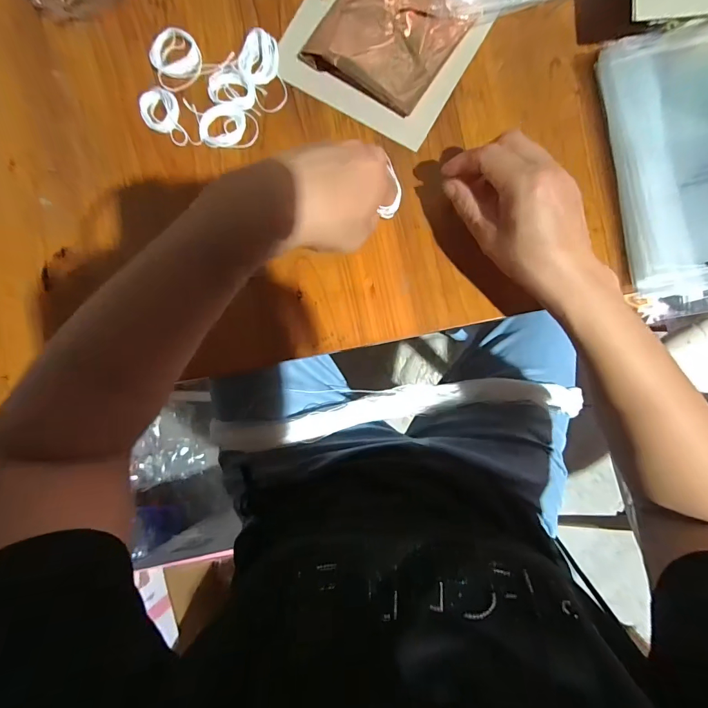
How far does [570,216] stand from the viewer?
0.841 feet

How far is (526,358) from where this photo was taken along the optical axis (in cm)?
50.6

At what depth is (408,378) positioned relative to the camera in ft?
3.485

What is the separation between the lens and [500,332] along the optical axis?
537 millimetres

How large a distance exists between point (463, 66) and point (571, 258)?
0.216m

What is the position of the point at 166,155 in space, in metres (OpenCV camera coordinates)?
(-0.176, -0.185, 0.353)

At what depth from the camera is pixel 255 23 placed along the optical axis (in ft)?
1.167

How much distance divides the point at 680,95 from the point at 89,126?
0.523 metres

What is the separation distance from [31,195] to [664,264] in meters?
0.565

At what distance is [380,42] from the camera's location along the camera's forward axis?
332 mm

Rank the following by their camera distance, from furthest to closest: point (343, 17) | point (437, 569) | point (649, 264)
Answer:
point (343, 17)
point (649, 264)
point (437, 569)

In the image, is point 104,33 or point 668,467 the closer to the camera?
point 668,467

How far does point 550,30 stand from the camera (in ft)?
1.095

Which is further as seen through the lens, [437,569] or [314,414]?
[314,414]

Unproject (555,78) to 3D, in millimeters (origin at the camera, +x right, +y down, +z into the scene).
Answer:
(179, -245, 335)

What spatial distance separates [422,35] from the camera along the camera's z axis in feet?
1.088

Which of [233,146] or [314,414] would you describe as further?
[314,414]

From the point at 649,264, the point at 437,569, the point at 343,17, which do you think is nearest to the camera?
the point at 437,569

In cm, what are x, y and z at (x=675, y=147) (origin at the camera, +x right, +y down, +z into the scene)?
(25.9, -16.6, 30.4)

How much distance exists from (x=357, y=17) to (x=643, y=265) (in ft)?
1.073

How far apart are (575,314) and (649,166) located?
0.156 meters

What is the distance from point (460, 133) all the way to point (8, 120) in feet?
1.417

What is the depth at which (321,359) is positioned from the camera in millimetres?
483
